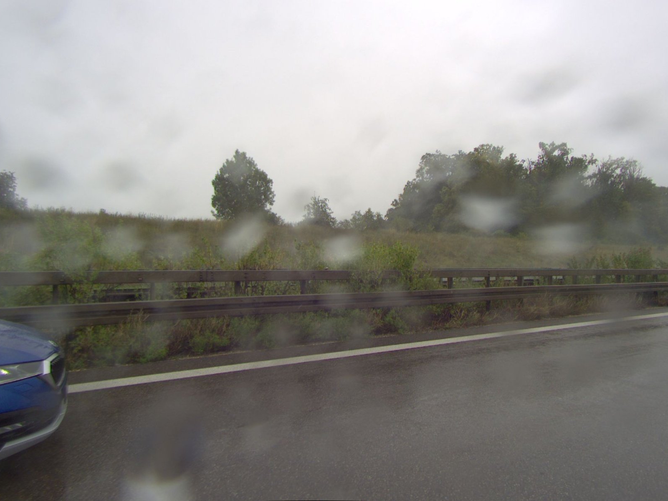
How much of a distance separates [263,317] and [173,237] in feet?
93.8

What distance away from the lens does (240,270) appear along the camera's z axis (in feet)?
23.0

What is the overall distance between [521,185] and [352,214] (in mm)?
47510

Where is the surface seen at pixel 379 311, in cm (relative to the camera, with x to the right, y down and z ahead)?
(93, 120, 847)

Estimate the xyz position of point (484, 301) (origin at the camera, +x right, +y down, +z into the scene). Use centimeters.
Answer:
(376, 121, 1042)

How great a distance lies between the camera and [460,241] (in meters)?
52.5

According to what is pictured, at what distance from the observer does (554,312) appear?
440 inches

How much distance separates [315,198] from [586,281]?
216ft

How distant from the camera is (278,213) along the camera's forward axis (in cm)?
4413

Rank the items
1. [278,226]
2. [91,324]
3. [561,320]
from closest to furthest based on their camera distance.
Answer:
[91,324] < [561,320] < [278,226]

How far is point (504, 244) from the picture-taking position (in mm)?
56924

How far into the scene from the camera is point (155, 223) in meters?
34.5

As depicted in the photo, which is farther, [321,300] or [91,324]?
[321,300]

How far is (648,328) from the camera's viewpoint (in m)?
10.8

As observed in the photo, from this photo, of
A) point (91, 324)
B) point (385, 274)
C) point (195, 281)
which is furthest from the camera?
point (385, 274)

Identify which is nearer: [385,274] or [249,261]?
[249,261]

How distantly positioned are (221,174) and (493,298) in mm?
46746

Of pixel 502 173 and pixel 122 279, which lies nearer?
pixel 122 279

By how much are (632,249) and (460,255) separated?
3233cm

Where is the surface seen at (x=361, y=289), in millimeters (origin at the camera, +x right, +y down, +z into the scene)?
(536, 725, 7998)

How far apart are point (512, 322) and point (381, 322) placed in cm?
320

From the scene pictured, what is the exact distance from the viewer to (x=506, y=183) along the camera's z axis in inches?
2996

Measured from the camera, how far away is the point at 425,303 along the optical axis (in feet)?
29.5
